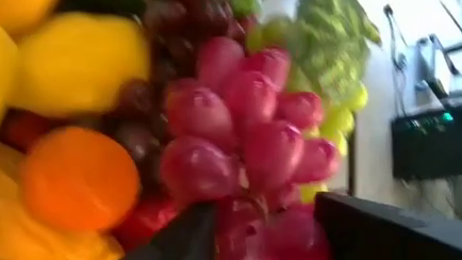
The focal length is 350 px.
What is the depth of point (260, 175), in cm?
9.7
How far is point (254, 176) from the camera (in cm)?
9.7
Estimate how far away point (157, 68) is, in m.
0.165
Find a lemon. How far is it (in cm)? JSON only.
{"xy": [84, 54], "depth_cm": 14.5}
